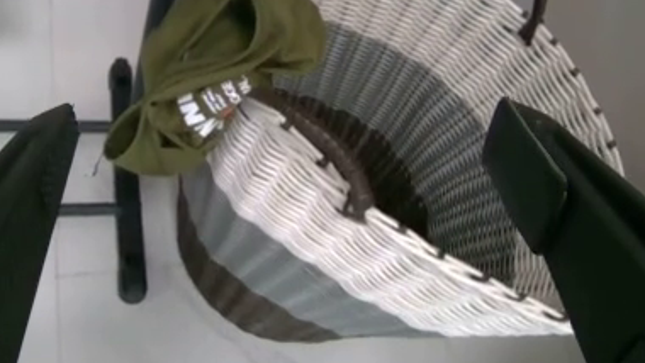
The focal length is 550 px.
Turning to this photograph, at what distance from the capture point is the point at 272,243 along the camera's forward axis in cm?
54.6

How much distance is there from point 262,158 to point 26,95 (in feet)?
1.88

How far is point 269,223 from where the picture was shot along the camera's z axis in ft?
1.70

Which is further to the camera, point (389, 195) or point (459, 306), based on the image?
point (389, 195)

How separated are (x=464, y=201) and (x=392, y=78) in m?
0.18

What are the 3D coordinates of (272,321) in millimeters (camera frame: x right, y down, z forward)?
(-66, 178, 720)

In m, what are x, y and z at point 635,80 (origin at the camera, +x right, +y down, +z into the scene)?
(0.549, -0.182, 1.047)

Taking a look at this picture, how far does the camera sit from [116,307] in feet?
2.44

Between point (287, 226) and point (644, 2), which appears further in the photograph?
point (644, 2)

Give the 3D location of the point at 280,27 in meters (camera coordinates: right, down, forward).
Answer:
(-0.029, -0.106, 0.374)

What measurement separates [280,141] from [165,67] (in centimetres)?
10.9

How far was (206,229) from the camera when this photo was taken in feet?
2.05

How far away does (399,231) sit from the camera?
42.9 cm

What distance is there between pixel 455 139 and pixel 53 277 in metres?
0.57

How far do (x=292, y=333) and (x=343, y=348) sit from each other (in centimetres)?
13.9

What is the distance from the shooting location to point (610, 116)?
1.09 m

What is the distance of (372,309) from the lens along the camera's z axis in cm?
56.2

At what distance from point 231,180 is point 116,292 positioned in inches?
13.87

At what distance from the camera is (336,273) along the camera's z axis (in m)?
0.53

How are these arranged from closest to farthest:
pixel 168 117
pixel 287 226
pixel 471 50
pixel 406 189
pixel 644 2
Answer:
pixel 168 117 < pixel 287 226 < pixel 471 50 < pixel 406 189 < pixel 644 2

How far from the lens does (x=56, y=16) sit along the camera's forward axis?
904 millimetres

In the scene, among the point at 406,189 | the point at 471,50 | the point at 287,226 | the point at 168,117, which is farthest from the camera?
the point at 406,189
